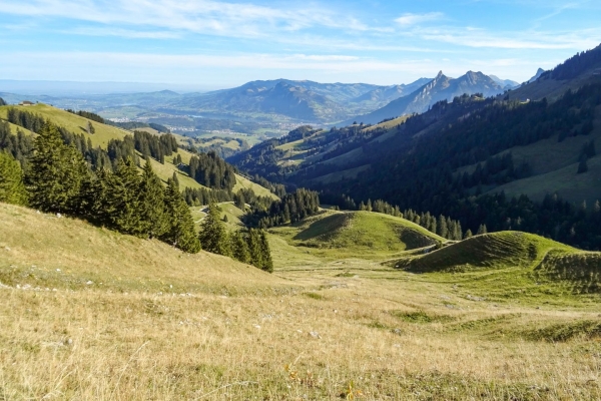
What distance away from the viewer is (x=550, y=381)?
31.6 ft

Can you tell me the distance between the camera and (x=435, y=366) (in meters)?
12.3

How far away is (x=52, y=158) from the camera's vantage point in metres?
41.7

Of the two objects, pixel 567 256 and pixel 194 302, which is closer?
pixel 194 302

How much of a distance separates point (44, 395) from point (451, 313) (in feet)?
103

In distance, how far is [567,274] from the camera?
51.2 meters

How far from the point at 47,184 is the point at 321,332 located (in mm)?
37947

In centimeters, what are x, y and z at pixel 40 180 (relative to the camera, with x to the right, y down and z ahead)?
(-3051, -229, 3975)

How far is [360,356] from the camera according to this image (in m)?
13.9

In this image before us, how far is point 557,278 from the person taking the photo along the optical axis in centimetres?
5119

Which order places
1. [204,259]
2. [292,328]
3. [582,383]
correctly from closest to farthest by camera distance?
[582,383], [292,328], [204,259]

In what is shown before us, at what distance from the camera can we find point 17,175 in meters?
52.9

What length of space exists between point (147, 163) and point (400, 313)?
39.8 m

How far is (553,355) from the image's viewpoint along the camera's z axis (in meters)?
14.3

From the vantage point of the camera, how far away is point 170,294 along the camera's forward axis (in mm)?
26156

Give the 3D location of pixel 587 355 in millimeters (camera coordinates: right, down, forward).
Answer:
(11442, 6170, 13500)

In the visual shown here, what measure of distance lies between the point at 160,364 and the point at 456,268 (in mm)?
64937

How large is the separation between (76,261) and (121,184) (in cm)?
1399

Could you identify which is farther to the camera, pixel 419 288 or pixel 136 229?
pixel 419 288

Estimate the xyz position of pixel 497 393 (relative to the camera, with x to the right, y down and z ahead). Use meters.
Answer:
(5.16, 5.06, 8.88)

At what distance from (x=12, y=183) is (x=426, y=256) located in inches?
2944

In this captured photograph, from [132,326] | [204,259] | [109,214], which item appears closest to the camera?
[132,326]

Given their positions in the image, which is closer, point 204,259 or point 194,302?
point 194,302
